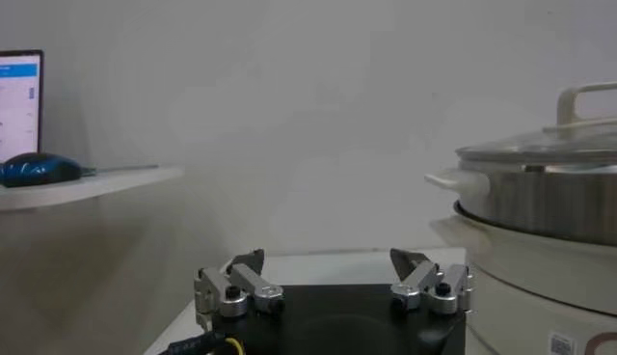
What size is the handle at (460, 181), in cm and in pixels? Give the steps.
True span ≈ 6.9 cm
Endpoints: (427, 175), (489, 187)
Span in the image = √((489 - 427)² + (187 - 175)²) = 63 px
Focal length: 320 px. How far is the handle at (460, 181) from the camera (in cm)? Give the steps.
Depth = focal length · true span / span in the image = 320 · 6.9 / 63 = 35.0 cm
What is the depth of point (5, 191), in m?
0.323
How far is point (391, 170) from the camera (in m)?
0.664
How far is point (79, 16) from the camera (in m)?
0.662
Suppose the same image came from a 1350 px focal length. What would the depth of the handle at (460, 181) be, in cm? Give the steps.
Depth = focal length · true span / span in the image = 1350 · 6.9 / 63 = 147.9 cm
